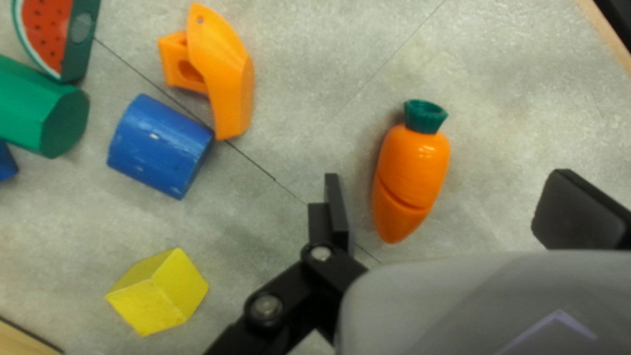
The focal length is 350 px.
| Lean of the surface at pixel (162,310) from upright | 89° |
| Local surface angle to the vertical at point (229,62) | 60° |
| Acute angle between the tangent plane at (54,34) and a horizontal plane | 1° |
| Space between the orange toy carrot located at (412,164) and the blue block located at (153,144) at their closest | 3.3 inches |
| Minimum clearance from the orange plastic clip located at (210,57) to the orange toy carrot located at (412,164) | 2.7 inches |
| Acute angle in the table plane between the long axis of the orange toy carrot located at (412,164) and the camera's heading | 6° |
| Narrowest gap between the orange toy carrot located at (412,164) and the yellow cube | 4.9 inches |
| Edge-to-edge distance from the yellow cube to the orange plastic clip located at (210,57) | 3.7 inches |
